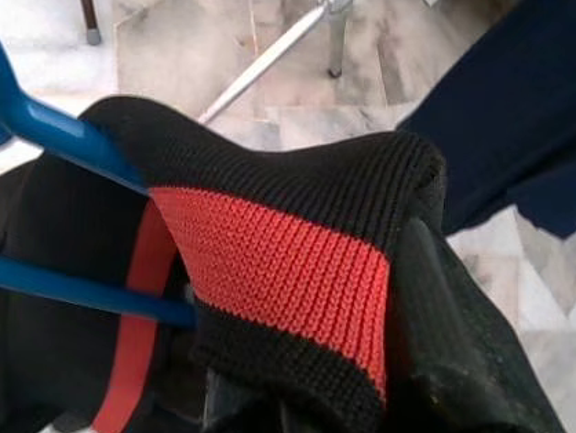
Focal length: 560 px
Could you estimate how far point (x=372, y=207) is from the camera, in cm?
The camera is 6.7 centimeters from point (x=372, y=207).
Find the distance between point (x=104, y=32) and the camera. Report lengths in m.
About 1.062 meters.
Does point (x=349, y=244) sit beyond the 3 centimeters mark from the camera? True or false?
true
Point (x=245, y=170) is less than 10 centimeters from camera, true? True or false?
true
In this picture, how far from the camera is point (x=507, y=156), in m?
Its depth is about 0.821 meters.
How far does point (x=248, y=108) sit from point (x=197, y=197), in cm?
Just about 110.9 centimeters.
